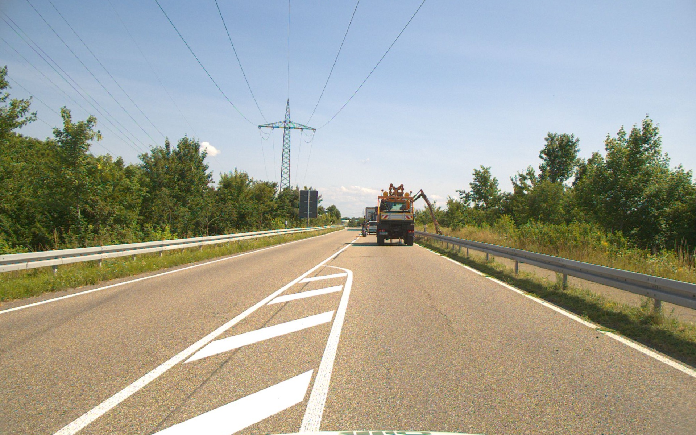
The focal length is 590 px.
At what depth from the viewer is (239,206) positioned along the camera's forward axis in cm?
5578

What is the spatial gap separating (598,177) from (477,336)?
22.4m

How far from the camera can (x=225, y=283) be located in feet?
45.4

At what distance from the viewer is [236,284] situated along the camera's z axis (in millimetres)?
13709

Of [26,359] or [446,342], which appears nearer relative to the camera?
[26,359]

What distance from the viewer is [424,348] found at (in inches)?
280

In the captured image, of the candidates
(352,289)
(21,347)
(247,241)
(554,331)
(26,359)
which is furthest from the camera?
(247,241)

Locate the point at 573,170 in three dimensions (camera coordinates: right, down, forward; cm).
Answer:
(2082, -392, 5544)

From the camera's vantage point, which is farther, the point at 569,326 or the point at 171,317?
the point at 171,317

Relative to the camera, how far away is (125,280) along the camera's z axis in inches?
559

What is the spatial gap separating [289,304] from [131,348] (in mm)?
3871

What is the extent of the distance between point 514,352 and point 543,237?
20896 millimetres

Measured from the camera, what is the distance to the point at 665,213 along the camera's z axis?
27495 mm

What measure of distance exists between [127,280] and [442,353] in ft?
33.2

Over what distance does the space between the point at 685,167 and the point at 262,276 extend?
25932 millimetres

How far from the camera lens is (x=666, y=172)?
1222 inches

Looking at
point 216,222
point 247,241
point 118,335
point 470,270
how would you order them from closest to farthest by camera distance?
point 118,335 → point 470,270 → point 247,241 → point 216,222

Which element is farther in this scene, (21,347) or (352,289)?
(352,289)

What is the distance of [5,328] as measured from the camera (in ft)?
26.1

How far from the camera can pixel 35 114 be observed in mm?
17951

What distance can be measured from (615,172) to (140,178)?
30629 millimetres

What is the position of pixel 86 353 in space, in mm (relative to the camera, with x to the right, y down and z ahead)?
(-3033, 1506, 6639)

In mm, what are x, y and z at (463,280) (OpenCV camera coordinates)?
(2829, 1626, 15023)
